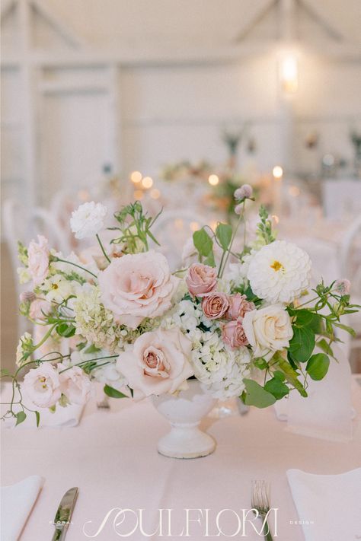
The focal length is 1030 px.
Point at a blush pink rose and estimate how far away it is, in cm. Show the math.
Position in the image: (137, 287)
Opposite edges: (103, 304), (169, 270)
Size in pixels = sqrt((169 - 103)^2 + (304 - 270)^2) = 74 px
Actual size ≈ 10.2 cm
Depth = focal length * actual size / size in pixels = 1030 * 10.2 / 74 = 142.0 cm
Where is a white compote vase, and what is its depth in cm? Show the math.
Position in the image: (186, 422)
Opposite edges: (185, 457), (188, 380)
Size in pixels = sqrt((188 - 185)^2 + (457 - 380)^2) = 77 px
Actual size ≈ 11.8 cm
Depth = focal length * actual size / size in pixels = 1030 * 11.8 / 77 = 157.8 cm
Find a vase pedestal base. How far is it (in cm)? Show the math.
Position in the image: (186, 443)
Opposite edges: (158, 443), (215, 442)
Size in pixels = sqrt((215 - 158)^2 + (443 - 442)^2) = 57 px
Actual size ≈ 8.8 cm
Depth = focal length * actual size / size in pixels = 1030 * 8.8 / 57 = 159.0 cm
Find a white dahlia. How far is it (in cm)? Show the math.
Position in the image: (279, 272)
Opposite edges: (253, 291), (305, 252)
Size in pixels = sqrt((305 - 253)^2 + (291 - 252)^2) = 65 px
Actual size ≈ 9.2 cm
Depth = focal length * actual size / size in pixels = 1030 * 9.2 / 65 = 145.8 cm
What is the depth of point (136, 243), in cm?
158.5
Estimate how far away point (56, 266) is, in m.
1.551
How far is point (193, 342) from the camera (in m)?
1.472
